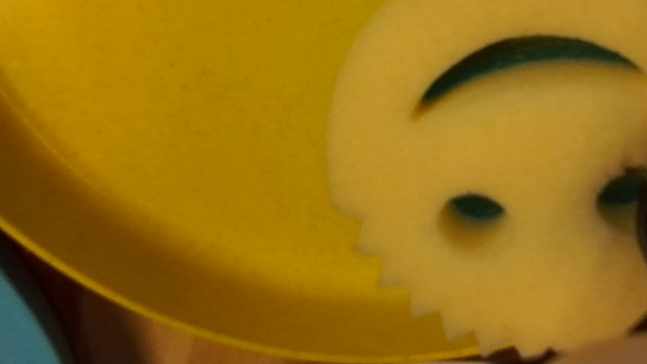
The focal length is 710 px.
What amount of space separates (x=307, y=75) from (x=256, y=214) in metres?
0.045

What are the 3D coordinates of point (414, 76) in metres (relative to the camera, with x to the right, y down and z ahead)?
(0.020, -0.023, 0.152)

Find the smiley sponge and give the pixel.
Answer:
(539, 139)

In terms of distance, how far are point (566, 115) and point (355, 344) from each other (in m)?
0.099

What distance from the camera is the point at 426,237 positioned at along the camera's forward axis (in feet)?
0.543

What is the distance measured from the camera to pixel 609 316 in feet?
0.533

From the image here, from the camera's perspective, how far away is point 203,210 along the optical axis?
21.4 cm

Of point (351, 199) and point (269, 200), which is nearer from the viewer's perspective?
point (351, 199)

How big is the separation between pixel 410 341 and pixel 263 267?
0.050 meters

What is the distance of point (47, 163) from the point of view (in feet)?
0.680

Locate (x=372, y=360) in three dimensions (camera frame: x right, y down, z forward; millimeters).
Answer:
(15, 52, 207)

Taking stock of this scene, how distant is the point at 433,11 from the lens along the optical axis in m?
0.147

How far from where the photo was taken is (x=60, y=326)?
238 mm

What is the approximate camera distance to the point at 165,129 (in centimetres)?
20.4

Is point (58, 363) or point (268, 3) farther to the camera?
point (58, 363)

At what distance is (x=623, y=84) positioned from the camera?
141mm

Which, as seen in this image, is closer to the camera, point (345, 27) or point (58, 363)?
point (345, 27)

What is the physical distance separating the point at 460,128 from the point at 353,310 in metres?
0.084
